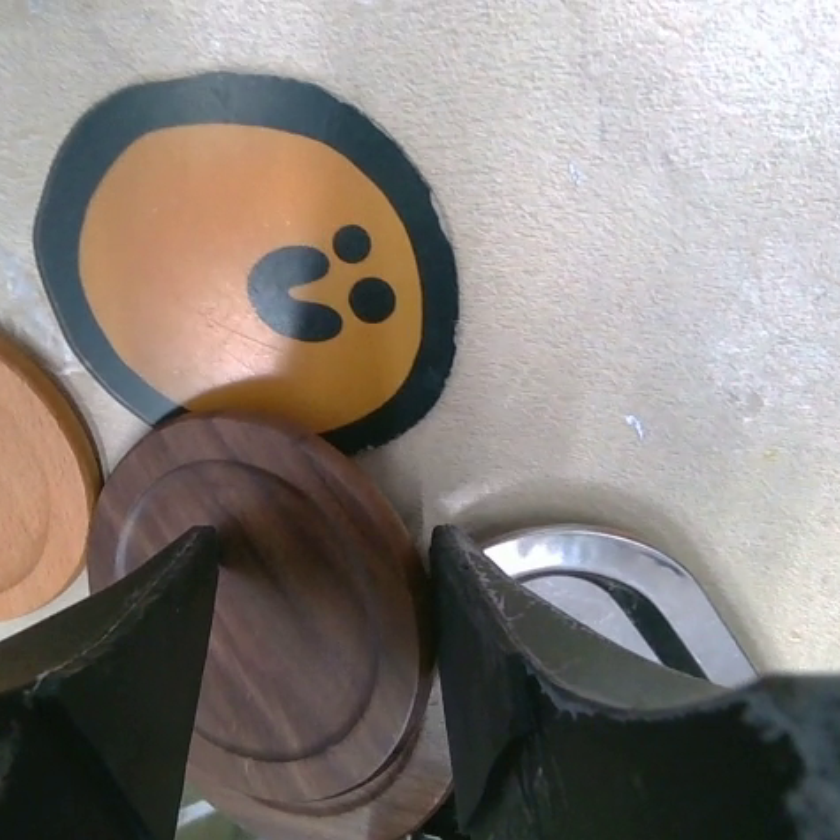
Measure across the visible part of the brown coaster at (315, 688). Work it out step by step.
Actual size ≈ 10.2 cm
Opposite edges: (177, 421), (376, 804)
Apparent size = √((376 - 177)² + (804 - 421)²) = 432 px
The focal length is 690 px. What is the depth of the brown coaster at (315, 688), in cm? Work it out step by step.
Distance = focal length × actual size / apparent size = 690 × 10.2 / 432 = 16.3 cm
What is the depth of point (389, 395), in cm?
15.3
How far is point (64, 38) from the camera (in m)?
0.130
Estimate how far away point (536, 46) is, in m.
0.123
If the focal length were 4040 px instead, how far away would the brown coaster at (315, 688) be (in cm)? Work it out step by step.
Distance = focal length × actual size / apparent size = 4040 × 10.2 / 432 = 95.4 cm
